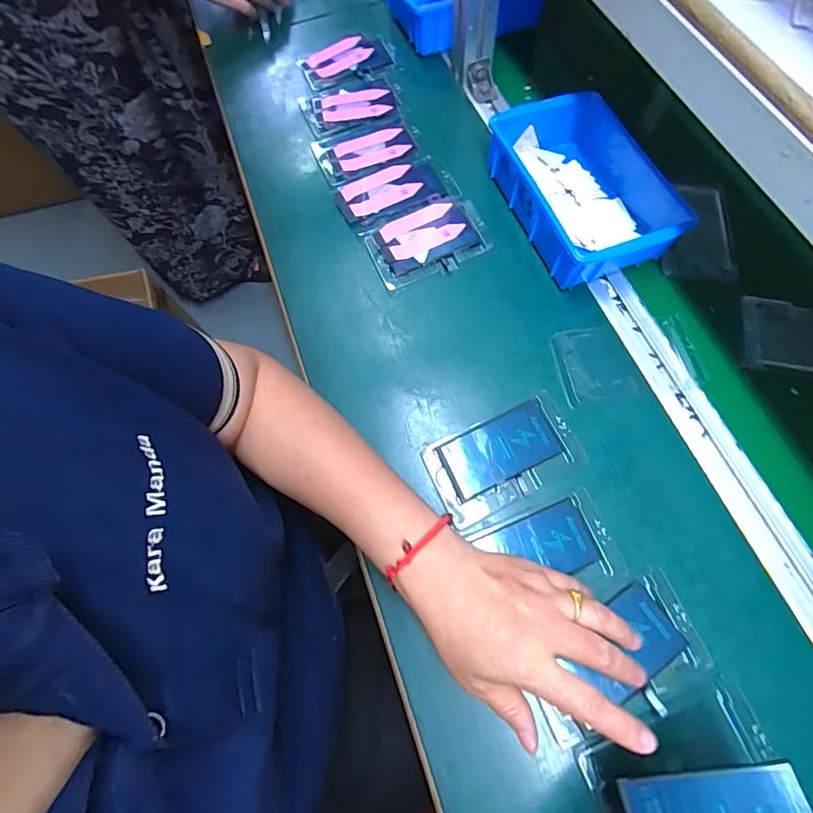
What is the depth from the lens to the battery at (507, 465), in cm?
39.9
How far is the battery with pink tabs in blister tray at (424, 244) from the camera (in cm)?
49.3
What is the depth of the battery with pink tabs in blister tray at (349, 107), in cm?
58.2
